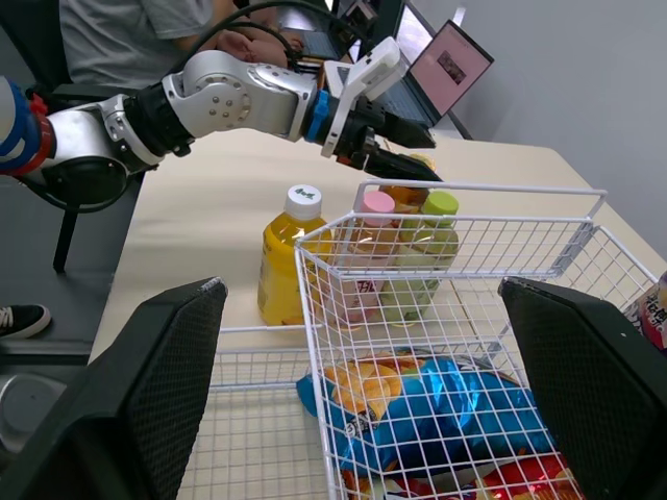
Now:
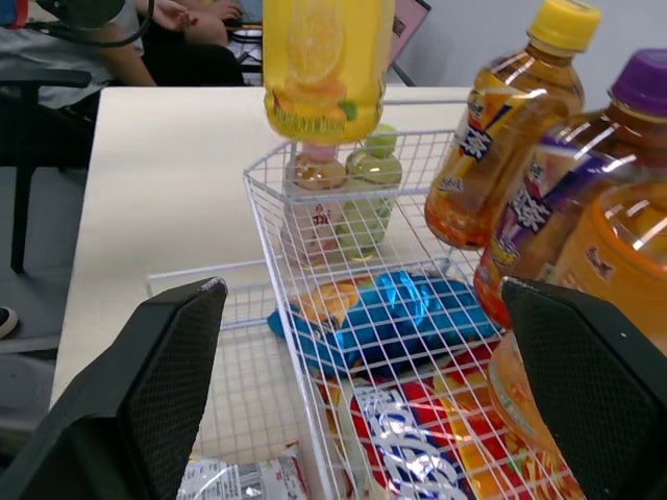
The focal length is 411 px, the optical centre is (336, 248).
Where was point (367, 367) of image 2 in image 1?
[403, 471]
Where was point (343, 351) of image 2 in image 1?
[378, 447]
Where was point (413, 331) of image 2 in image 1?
[457, 433]
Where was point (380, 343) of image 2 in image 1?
[420, 442]
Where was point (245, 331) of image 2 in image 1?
[271, 394]
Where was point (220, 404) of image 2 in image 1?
[235, 477]
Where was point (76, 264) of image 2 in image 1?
[112, 297]
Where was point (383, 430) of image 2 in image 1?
out of view
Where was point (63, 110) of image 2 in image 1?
hidden
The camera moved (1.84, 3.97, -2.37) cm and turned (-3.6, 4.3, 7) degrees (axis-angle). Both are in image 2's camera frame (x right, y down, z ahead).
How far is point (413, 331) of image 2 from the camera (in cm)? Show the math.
Match in image 1: (457, 433)
Lens distortion: small
Without the rotation = (457, 433) rotated by (3.6, -4.3, -7) degrees = (441, 386)
Parallax in y = 386 - 331 = 55 px
Pixels from centre = 386 - 248 = 138 px
Depth = (focal length * move down - pixels from centre * move ahead) / parallax = (411 * 3.97 - 138 * (-2.37)) / 55 = (1631.67 - (-327.06)) / 55 = 1958.73 / 55 = 35.6 cm
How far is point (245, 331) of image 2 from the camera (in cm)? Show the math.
Match in image 1: (271, 394)
Lens distortion: small
Without the rotation = (271, 394) rotated by (3.6, -4.3, -7) degrees = (257, 376)
Parallax in y = 376 - 331 = 45 px
Pixels from centre = 376 - 248 = 128 px
Depth = (focal length * move down - pixels from centre * move ahead) / parallax = (411 * 3.97 - 128 * (-2.37)) / 45 = (1631.67 - (-303.36)) / 45 = 1935.03 / 45 = 43.0 cm
